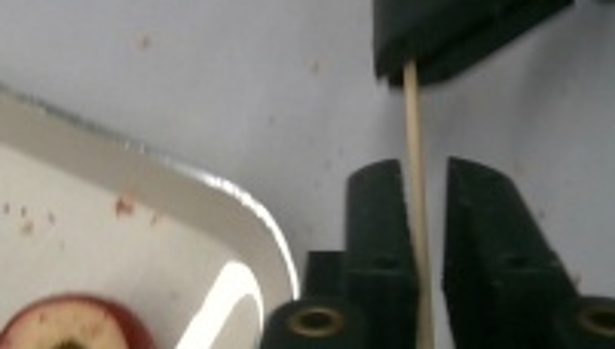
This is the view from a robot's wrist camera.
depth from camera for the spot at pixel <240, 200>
It's 13.7 centimetres away.

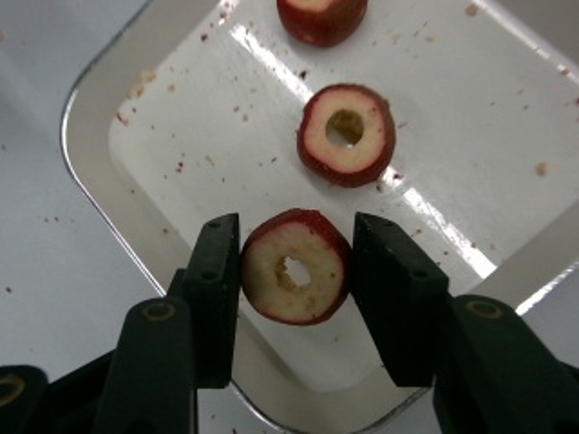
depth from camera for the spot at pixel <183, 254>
It's 14.0 centimetres away.

